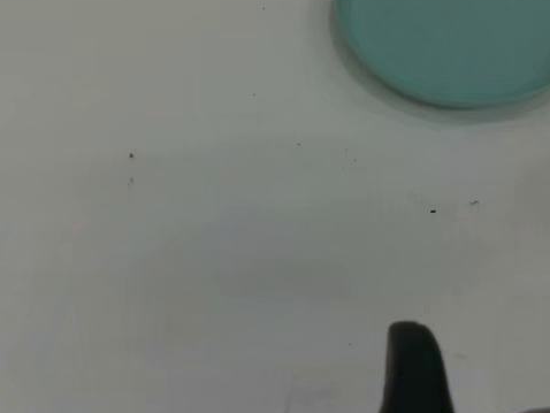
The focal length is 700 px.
The spot at 519,267 sits 45 centimetres from the camera.
The spot at 259,173 sits 49 centimetres from the camera.
The spot at 165,94 sits 52 centimetres from the camera.
The spot at 541,93 sits 51 centimetres from the camera.
The spot at 488,206 sits 47 centimetres from the camera.
The spot at 139,45 sits 54 centimetres from the camera.
In camera coordinates, the spot at 21,4 has a depth of 57 centimetres.
